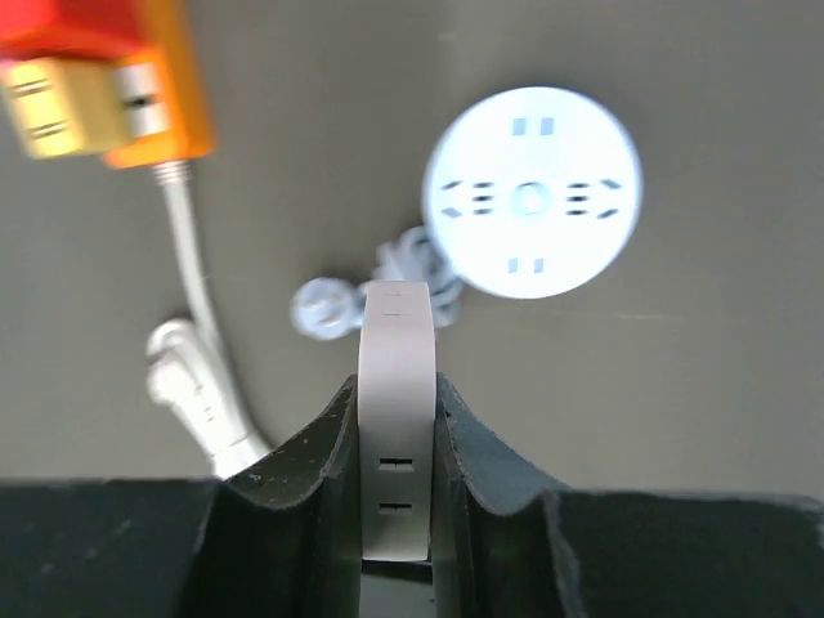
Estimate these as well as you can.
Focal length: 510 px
Question: width of the white plastic socket block at (533, 177)?
1) 10.3 centimeters 2) 7.2 centimeters 3) 5.1 centimeters
Answer: 1) 10.3 centimeters

Question: If you stretched a string from the white plastic socket block at (533, 177) straight to the yellow plug at (65, 102), how long would it be?
1) 37.3 centimeters 2) 12.6 centimeters 3) 21.7 centimeters 4) 64.1 centimeters
Answer: 3) 21.7 centimeters

